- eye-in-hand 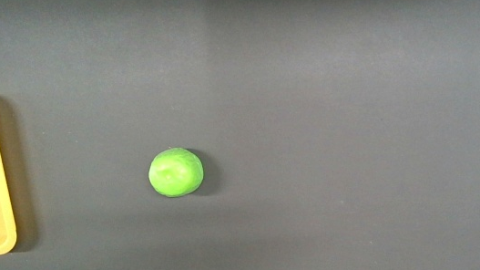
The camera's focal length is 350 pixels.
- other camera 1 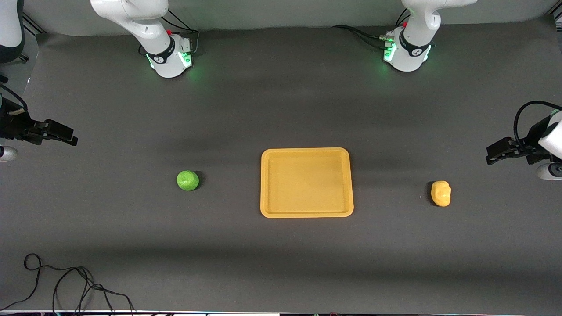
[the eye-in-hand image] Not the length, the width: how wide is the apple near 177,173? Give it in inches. approx. 3.2 inches
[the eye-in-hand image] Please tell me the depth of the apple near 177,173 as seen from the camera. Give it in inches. approx. 20.1 inches
